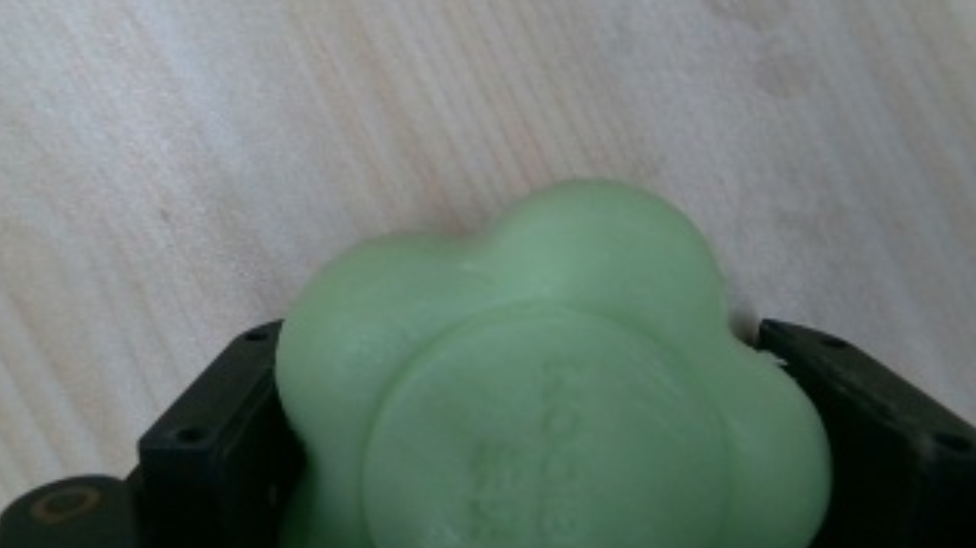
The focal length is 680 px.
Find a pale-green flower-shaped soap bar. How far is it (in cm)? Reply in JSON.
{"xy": [565, 484], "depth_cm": 6.2}
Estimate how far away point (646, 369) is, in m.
0.063
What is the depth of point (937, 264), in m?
0.102
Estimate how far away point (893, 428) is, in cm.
6.8
